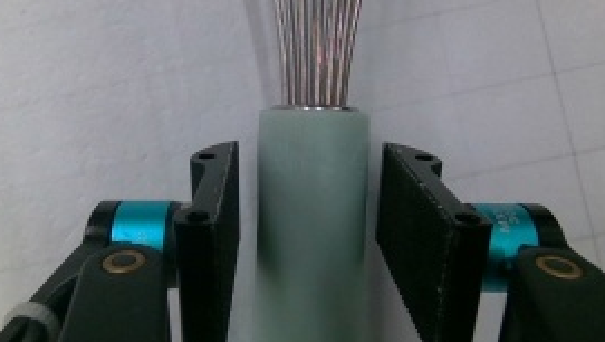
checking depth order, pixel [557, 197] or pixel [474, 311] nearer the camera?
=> pixel [474, 311]
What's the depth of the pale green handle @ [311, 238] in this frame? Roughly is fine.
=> 82 millimeters
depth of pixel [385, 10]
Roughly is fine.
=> 117 millimeters
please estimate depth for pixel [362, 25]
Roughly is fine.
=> 117 millimeters
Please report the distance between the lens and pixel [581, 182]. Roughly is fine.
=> 118 millimeters
